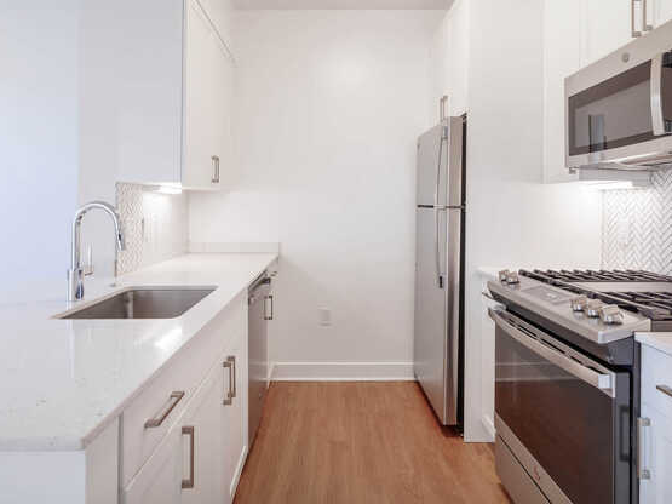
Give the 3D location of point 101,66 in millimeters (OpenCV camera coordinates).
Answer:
(-1027, -812, 2283)

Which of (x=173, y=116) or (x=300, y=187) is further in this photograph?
(x=300, y=187)

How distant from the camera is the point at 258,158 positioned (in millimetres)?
3737

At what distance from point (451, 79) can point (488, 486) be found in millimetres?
2158

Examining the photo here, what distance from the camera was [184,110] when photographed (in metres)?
2.34

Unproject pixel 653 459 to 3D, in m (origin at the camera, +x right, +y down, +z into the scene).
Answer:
(0.77, 0.51, 1.33)

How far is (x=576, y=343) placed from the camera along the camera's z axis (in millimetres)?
1555

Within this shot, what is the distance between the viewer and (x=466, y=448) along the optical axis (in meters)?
2.72

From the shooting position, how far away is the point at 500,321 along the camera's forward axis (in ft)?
6.94

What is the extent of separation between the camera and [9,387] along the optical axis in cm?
89

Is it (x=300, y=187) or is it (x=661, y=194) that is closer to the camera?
(x=661, y=194)

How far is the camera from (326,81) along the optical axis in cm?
375

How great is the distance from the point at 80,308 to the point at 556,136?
2.15m

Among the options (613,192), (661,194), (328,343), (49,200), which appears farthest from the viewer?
(328,343)

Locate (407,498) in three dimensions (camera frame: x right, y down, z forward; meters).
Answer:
(0.30, 1.03, 2.24)

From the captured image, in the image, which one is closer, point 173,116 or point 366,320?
point 173,116

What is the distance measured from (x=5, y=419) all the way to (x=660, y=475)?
4.58ft

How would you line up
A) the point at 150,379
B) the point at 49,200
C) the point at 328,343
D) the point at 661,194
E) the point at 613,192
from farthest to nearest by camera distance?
the point at 328,343 > the point at 49,200 > the point at 613,192 > the point at 661,194 > the point at 150,379

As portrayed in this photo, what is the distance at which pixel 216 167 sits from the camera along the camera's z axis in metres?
3.04

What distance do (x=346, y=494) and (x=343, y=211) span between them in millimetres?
2016

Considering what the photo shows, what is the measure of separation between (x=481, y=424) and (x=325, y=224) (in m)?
1.69

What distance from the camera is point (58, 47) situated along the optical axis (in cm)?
321

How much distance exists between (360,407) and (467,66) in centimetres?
205
